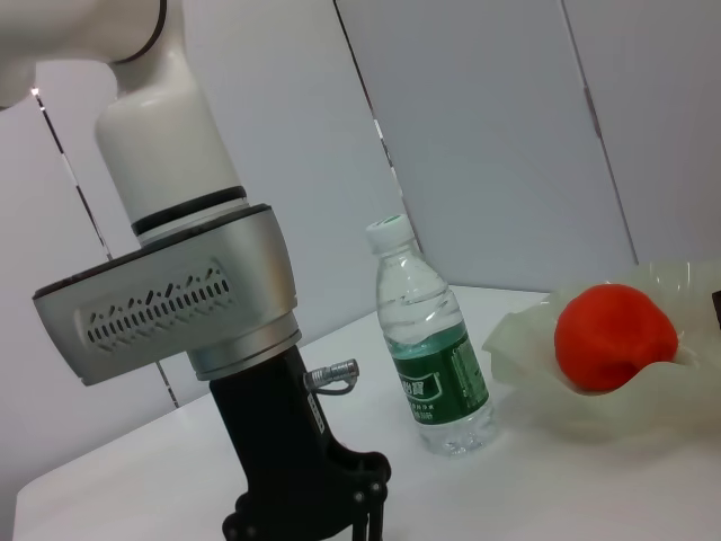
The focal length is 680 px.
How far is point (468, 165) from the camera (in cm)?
82.9
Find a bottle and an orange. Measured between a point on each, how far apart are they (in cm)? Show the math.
Bottle: at (434, 352), depth ≈ 47.8 cm
Orange: at (614, 335), depth ≈ 49.1 cm
Offset across the image ≈ 13.0 cm
Depth offset = 49.1 - 47.8 = 1.3 cm
Straight-line distance = √(offset across the image² + depth offset²) = √(13.0² + 1.3²) = 13.1 cm
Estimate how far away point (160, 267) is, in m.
0.319
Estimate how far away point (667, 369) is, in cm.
39.7
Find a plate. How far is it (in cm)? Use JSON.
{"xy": [525, 338], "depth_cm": 55.6}
